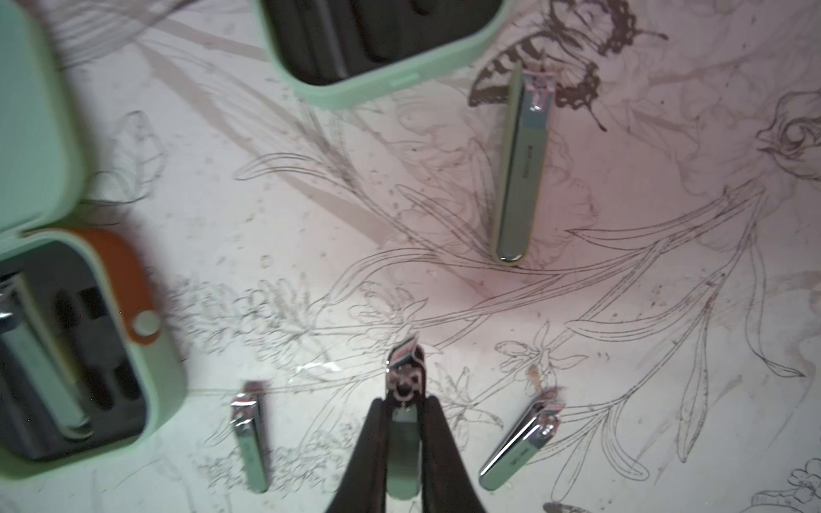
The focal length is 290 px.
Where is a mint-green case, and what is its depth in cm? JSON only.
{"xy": [434, 63], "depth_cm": 12.3}
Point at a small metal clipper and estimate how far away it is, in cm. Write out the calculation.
Position in the image: (534, 430)
Edge pixels: (488, 490), (556, 402)
Span in pixels = √((556 − 488)² + (490 − 402)²) = 111 px
Physical span ≈ 5.8 cm
Distance = focal length × physical span ÷ span in pixels = 290 × 5.8 ÷ 111 = 15.2 cm
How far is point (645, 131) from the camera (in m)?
0.14
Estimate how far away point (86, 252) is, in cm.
13.3
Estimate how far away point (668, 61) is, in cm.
13.4
